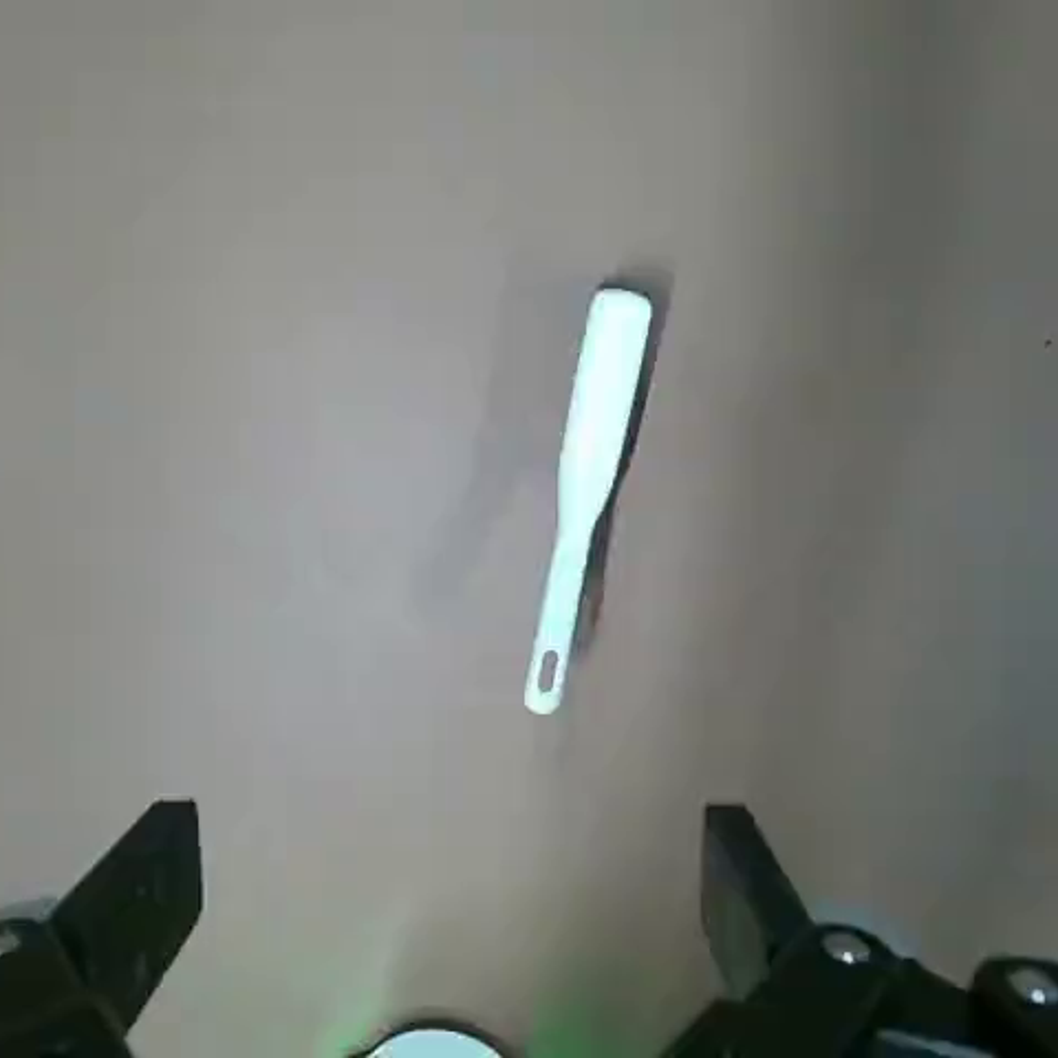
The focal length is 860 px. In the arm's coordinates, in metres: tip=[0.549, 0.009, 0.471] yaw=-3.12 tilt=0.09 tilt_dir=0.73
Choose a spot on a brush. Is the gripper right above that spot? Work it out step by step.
Brush: at (587, 494)
Going straight down, the gripper lands at: (546, 491)
Gap right in the picture ≈ 0.028 m
Gap up in the picture ≈ 0.004 m
Picture right, in the arm's axes = (cos(yaw), sin(yaw)) = (cos(-3.12), sin(-3.12)) = (-1.000, -0.022)
Picture up, in the arm's axes = (-sin(yaw), cos(yaw)) = (0.022, -1.000)
Move = gap right × picture right + gap up × picture up = 0.028 × (-1.000, -0.022) + 0.004 × (0.022, -1.000) = (-0.028, -0.005) m
Goal = tip + move = (0.549, 0.009) + (-0.028, -0.005) = (0.521, 0.004) m
Length of the move = √((-0.028)² + (-0.005)²) = 0.028 m
Lined up (within 0.02 m)? 0.028 ≥ 0.02, so no
